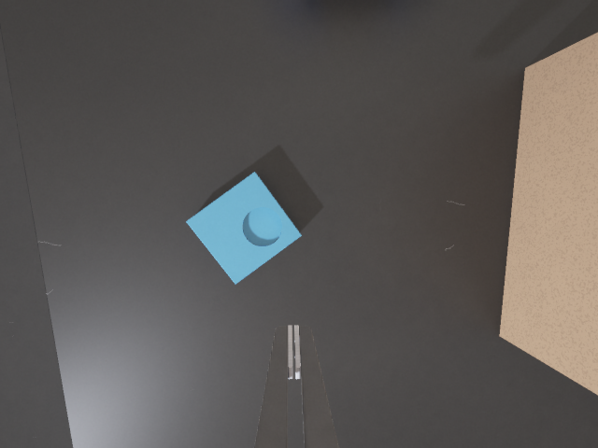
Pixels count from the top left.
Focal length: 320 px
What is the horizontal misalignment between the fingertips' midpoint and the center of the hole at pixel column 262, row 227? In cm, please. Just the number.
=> 4.0
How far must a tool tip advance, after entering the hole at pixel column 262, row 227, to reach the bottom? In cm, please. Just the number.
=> 0.4
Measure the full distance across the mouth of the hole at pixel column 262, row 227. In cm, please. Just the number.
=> 3.1
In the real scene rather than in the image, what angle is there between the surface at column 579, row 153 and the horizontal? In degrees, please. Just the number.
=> 90
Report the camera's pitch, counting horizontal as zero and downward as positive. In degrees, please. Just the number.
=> 82
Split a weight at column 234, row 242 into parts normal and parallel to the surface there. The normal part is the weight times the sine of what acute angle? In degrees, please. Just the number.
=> 90
